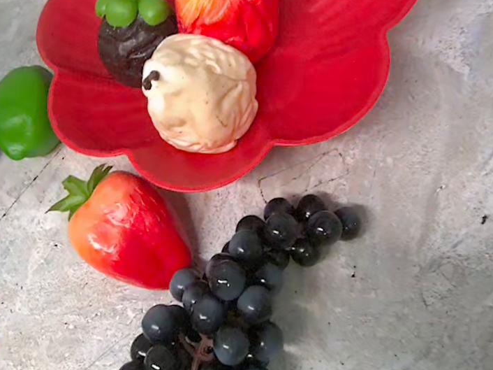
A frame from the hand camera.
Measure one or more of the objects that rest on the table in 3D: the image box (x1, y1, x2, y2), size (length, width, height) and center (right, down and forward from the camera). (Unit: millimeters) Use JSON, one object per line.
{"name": "red strawberry", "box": [50, 165, 191, 290], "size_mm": [75, 50, 49], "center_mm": [-70, 26, 282]}

